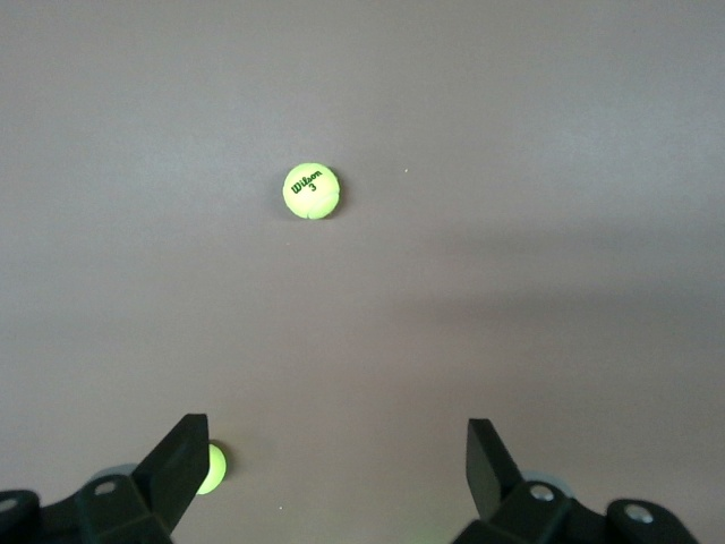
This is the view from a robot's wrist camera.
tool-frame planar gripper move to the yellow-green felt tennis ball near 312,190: 54 millimeters to the left and 132 millimeters up.
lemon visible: False.
